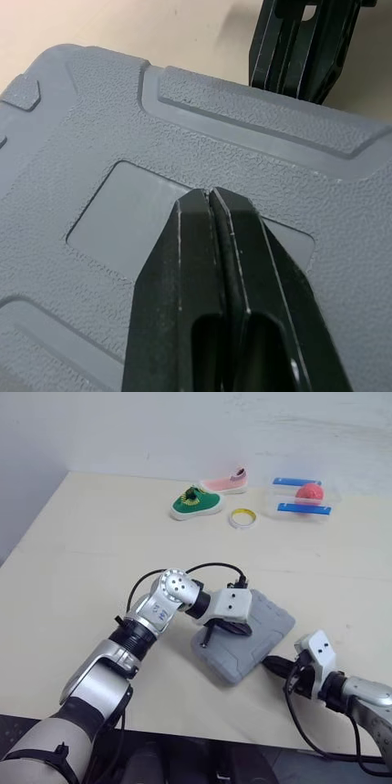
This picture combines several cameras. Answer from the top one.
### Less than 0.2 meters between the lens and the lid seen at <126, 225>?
yes

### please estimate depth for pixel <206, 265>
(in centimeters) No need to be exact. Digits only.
6

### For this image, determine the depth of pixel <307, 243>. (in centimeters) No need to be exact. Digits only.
9

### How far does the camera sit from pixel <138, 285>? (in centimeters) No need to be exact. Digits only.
6

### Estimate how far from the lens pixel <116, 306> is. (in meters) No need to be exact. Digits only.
0.09

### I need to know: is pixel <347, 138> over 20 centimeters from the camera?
no

